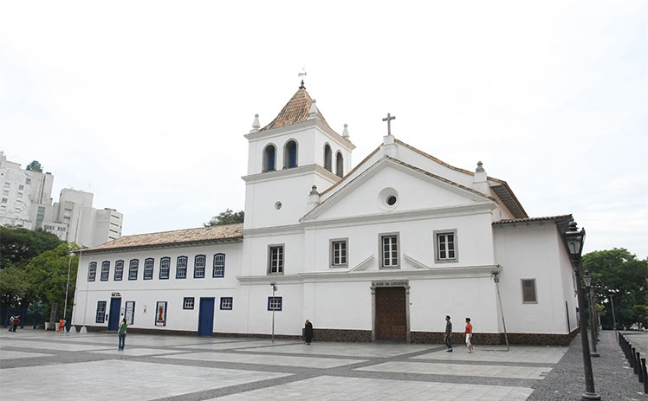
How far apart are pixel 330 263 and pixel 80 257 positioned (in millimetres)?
22720

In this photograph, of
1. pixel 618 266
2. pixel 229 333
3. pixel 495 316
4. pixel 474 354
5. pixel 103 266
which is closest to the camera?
pixel 474 354

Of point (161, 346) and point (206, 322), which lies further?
point (206, 322)

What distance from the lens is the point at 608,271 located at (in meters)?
64.4

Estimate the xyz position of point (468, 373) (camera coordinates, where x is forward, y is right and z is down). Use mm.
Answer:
(12594, 3843, 4617)

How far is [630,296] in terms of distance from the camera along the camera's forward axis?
63.0 m

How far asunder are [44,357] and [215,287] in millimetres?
14049

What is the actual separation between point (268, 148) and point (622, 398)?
24748mm

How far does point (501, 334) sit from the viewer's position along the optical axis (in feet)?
69.7

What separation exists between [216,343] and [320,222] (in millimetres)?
8437

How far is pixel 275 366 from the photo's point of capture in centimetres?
1438

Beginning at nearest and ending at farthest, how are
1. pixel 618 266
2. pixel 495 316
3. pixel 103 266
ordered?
pixel 495 316 → pixel 103 266 → pixel 618 266

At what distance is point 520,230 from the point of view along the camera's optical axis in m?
22.4

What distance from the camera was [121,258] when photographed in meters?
35.3

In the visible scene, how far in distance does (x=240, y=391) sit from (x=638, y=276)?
68.6 metres

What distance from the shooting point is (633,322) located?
65875mm

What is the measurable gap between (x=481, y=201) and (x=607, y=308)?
5369 cm

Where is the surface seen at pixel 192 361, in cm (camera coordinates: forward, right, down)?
(1580, -439, 539)

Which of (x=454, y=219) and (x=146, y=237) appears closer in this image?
(x=454, y=219)

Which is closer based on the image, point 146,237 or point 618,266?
point 146,237

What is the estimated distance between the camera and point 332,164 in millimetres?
30594

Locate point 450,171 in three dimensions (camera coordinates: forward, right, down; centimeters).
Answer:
(2481, 666, -150)

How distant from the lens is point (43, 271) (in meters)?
43.3
